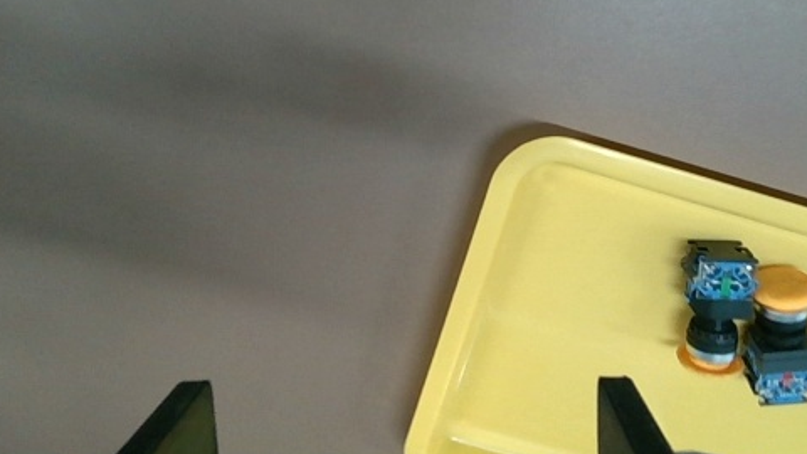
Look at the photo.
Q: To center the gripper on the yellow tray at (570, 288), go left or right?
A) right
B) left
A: A
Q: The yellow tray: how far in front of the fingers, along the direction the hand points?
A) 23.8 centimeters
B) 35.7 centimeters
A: A
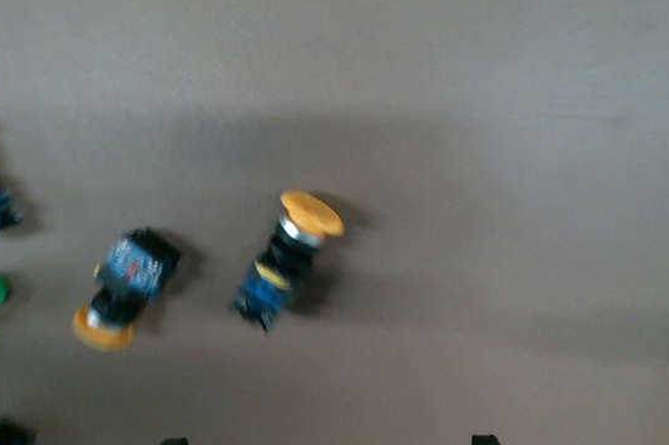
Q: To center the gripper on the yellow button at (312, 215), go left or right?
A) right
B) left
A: B
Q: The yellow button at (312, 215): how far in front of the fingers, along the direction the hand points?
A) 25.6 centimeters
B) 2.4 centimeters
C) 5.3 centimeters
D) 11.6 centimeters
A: D
